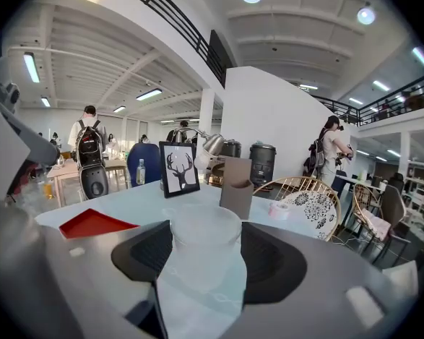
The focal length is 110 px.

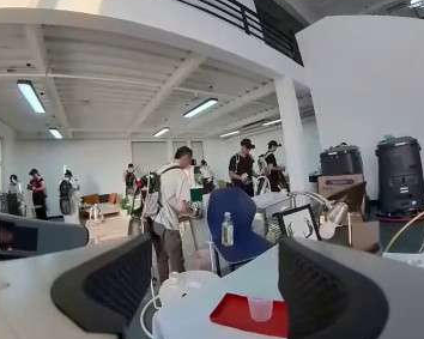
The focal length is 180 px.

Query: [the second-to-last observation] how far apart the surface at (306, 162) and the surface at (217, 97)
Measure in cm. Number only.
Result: 291
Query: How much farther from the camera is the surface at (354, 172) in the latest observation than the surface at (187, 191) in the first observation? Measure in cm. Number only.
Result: 167
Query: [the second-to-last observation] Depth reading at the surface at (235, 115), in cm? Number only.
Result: 289
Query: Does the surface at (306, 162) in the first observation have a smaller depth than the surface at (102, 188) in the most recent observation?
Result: Yep
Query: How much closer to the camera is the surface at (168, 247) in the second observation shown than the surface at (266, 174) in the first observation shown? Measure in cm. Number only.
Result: 65
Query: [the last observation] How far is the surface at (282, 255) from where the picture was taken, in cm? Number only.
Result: 9
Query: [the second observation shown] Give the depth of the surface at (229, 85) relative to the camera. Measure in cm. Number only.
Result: 329
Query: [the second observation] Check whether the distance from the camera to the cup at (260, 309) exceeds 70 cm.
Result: Nope
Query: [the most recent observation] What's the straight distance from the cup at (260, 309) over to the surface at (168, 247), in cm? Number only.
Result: 138
